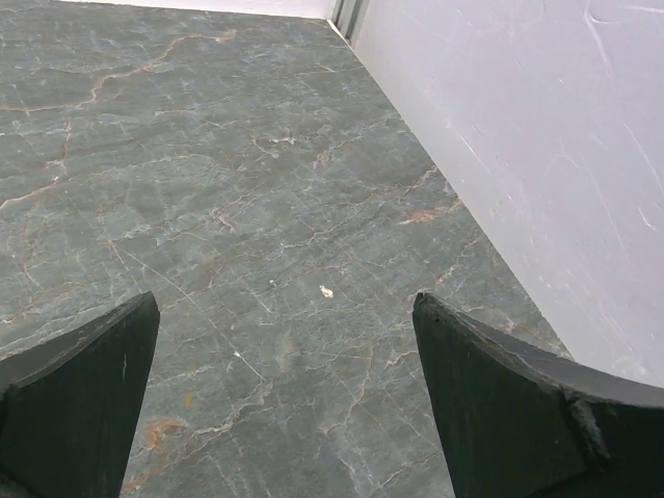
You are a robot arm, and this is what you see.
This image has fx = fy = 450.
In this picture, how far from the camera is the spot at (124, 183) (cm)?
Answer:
29.3 centimeters
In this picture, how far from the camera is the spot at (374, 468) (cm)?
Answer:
22.1 centimeters
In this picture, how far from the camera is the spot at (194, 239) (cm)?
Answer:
28.0 centimeters
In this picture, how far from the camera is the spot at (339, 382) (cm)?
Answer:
24.6 centimeters
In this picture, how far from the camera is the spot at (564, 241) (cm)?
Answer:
34.5 centimeters
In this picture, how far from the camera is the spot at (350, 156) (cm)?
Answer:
38.1 centimeters
